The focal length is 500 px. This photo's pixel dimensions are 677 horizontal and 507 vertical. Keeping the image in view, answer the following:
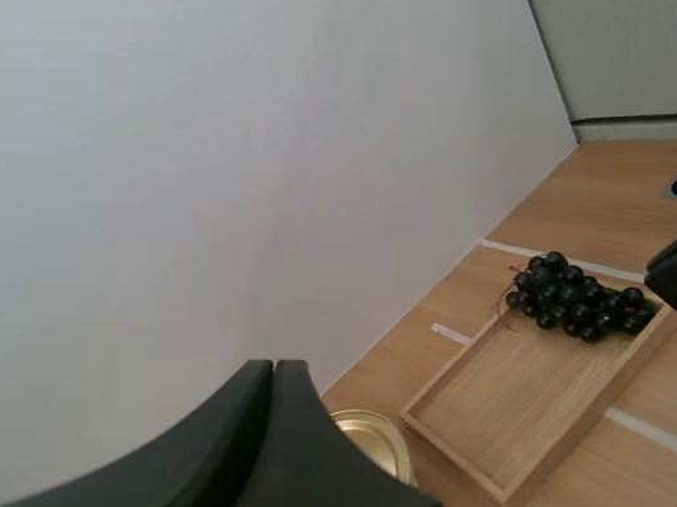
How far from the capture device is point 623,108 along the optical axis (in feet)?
2.44

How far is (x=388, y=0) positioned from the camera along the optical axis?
0.61 metres

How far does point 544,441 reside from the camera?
1.499 ft

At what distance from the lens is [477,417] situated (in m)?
0.52

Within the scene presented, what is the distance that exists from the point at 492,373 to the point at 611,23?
0.50 metres

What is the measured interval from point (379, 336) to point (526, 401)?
0.25 metres

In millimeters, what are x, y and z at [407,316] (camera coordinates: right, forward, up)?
(100, 720, -91)

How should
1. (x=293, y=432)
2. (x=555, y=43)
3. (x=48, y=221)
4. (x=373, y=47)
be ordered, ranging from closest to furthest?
(x=293, y=432) < (x=48, y=221) < (x=373, y=47) < (x=555, y=43)

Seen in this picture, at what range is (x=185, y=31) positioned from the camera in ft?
1.64

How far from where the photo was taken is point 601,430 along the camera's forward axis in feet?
1.46

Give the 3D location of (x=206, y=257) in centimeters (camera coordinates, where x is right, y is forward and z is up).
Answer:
(-15.2, 56.2, -0.5)

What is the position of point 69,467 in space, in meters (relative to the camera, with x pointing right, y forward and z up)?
(-0.298, 0.532, -0.237)

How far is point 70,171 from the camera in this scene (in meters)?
0.47

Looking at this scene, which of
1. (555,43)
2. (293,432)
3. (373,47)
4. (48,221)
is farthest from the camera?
(555,43)

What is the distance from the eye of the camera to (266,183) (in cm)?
57.9

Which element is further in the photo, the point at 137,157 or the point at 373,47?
the point at 373,47

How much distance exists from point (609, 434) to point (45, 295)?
0.55 meters

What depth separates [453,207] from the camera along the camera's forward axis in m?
0.73

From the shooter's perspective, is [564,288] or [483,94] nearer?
[564,288]

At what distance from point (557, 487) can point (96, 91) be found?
0.56 metres

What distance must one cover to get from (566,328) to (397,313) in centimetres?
24.8

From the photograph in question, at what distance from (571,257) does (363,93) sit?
1.113ft

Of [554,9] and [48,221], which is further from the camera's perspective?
[554,9]
